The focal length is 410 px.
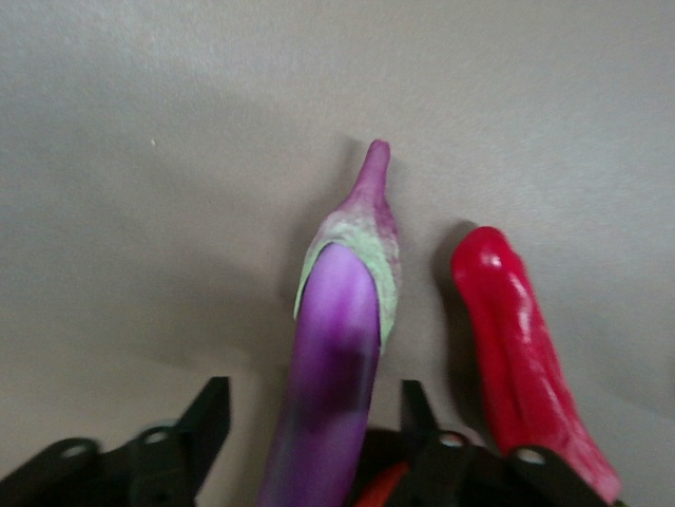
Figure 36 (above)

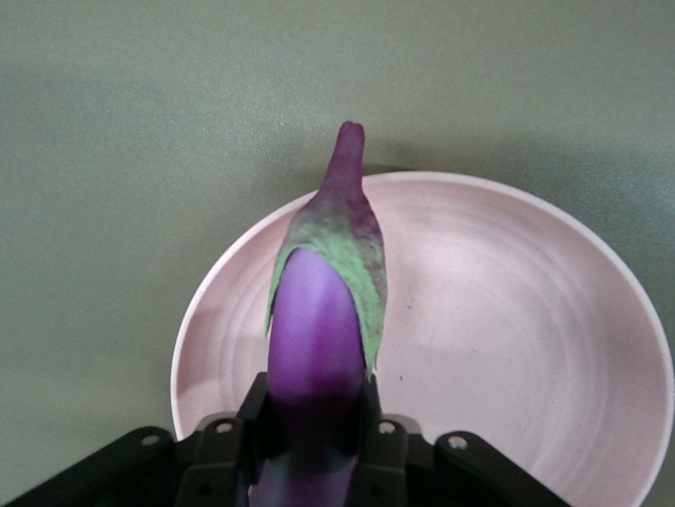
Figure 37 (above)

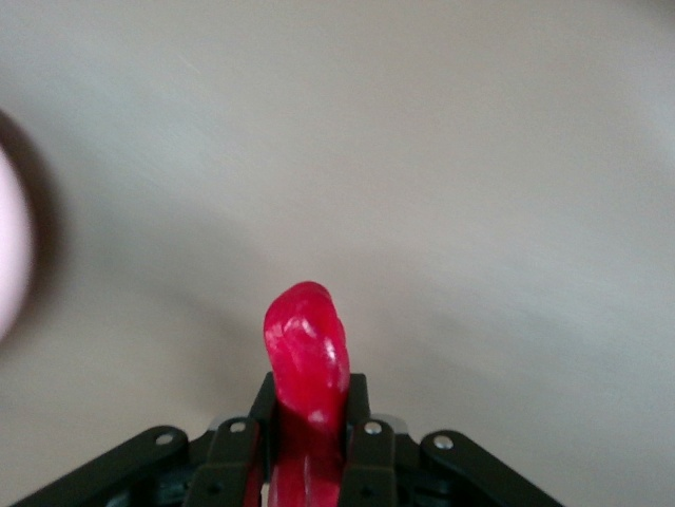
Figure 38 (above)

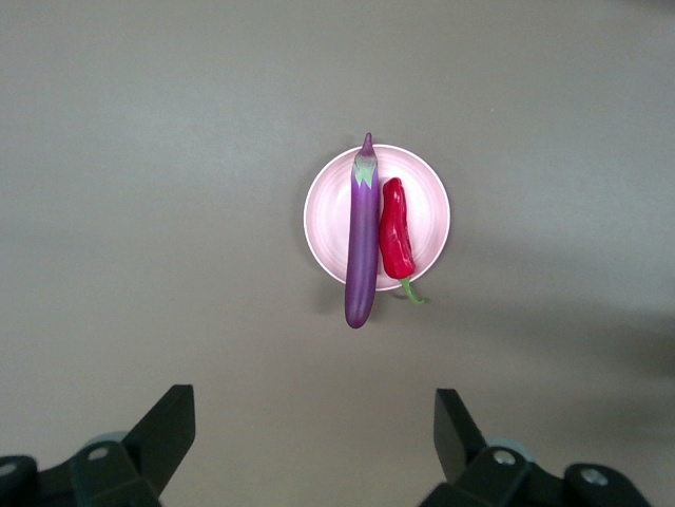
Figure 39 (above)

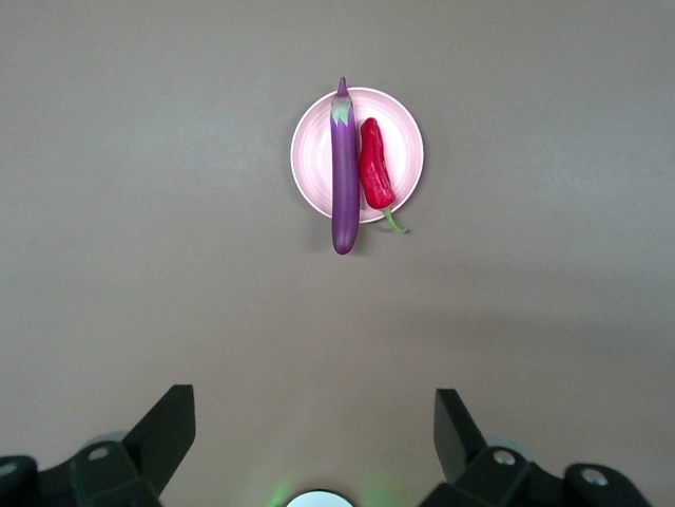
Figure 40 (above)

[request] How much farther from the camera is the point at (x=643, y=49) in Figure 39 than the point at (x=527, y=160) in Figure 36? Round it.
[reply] 0.37 metres
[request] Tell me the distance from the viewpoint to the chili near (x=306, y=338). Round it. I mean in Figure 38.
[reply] About 0.13 metres
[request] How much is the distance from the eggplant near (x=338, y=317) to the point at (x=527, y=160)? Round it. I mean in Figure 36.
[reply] About 0.10 metres
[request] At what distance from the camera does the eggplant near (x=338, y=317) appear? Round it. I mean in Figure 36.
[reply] About 0.15 metres
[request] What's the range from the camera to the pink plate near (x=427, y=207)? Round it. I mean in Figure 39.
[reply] About 0.57 metres
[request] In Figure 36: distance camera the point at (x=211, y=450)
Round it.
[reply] About 0.14 metres
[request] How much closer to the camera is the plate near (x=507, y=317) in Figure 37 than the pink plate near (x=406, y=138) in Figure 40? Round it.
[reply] 0.44 metres
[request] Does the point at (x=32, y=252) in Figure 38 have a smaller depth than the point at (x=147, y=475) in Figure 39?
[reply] No
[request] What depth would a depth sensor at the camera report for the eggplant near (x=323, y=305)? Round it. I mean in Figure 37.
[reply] About 0.11 metres
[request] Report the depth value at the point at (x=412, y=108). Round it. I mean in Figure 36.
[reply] About 0.16 metres
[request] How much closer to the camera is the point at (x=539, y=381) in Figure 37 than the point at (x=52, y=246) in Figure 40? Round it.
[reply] 0.50 metres
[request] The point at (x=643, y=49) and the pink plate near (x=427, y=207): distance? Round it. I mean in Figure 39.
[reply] About 0.35 metres
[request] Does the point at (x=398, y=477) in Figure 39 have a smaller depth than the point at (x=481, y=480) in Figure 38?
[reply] No
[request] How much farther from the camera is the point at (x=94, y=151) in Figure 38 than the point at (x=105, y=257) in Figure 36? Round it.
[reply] 0.08 metres
